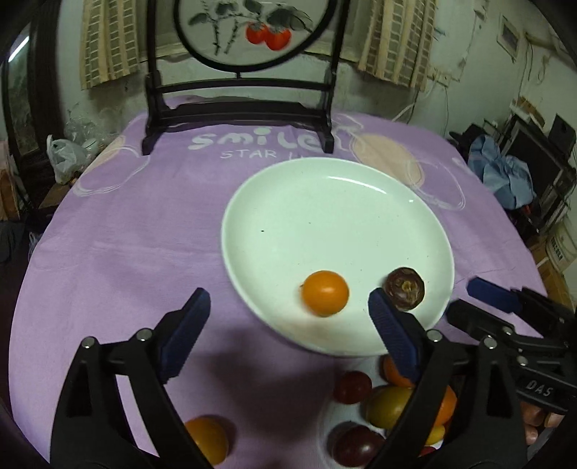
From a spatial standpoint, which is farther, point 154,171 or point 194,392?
point 154,171

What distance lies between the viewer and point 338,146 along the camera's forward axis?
39.7 cm

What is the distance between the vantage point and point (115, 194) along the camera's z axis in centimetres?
24.5

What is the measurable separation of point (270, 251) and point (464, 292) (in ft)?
0.836

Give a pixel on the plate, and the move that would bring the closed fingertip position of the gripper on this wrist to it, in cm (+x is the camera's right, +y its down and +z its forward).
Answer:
(325, 202), offset (4.7, -6.9, 14.9)

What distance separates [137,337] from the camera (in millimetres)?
63

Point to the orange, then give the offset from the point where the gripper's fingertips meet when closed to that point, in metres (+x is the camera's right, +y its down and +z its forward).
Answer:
(325,293), offset (0.029, 0.014, 0.032)

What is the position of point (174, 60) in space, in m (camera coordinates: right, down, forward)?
(-0.516, -0.761, 0.679)

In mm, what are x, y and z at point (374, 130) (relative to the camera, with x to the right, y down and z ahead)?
(200, -231, 453)

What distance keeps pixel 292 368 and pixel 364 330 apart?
0.234ft

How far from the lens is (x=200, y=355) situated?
15.0 cm

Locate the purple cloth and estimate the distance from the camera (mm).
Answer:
(126, 235), 209 mm

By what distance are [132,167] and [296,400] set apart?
0.387m

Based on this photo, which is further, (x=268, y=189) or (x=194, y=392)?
(x=268, y=189)

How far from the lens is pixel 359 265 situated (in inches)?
8.75

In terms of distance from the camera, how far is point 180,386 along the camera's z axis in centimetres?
12.8

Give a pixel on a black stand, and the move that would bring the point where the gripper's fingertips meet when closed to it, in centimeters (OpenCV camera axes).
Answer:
(238,108), offset (-9.6, -26.6, 24.4)

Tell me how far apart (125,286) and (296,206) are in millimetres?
215

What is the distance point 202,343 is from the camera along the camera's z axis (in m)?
0.157

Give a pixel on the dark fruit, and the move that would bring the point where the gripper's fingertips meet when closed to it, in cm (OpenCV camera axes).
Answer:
(404,289), offset (10.7, 2.0, 4.9)

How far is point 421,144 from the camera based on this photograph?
45.0cm

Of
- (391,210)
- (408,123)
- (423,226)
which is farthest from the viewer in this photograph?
(408,123)
